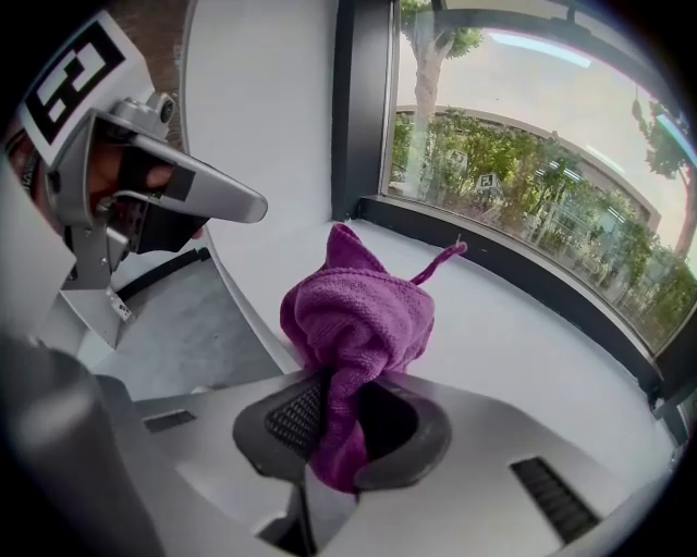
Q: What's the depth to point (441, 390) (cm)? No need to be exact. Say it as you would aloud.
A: Six centimetres
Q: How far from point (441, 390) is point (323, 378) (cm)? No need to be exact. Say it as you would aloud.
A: Six centimetres
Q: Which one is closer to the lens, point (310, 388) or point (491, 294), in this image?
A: Point (310, 388)
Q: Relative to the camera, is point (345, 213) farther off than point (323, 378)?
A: Yes
